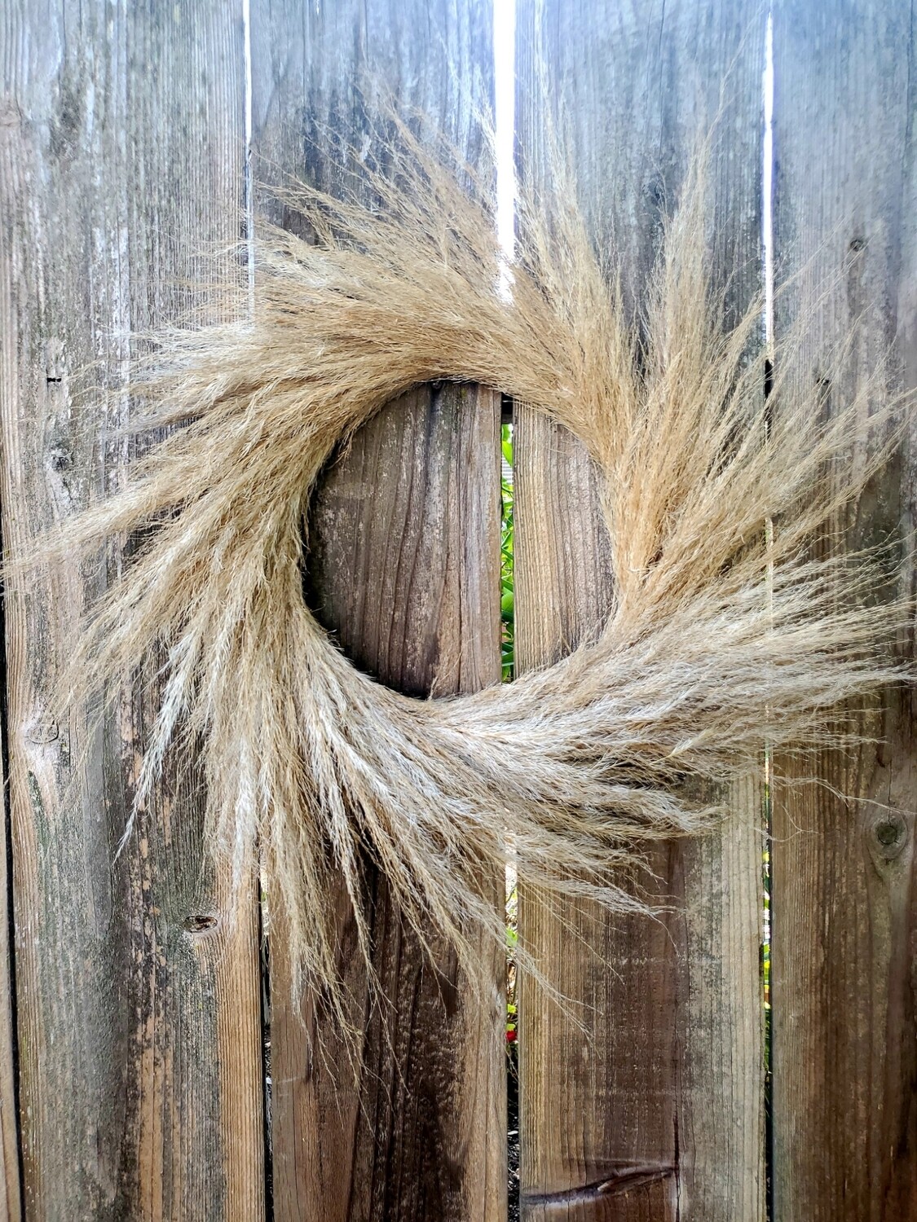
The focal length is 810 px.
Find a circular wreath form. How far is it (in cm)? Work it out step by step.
Pixel: (557, 725)
Endpoints: (142, 767), (875, 389)
Size in the image = √((875 - 142)² + (767 - 389)²) = 825 px
True size ≈ 46.0 cm
Depth = focal length × true size / size in the image = 810 × 46.0 / 825 = 45.2 cm
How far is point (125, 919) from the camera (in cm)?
49.0
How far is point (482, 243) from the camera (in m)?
0.45
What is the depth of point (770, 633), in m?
0.42
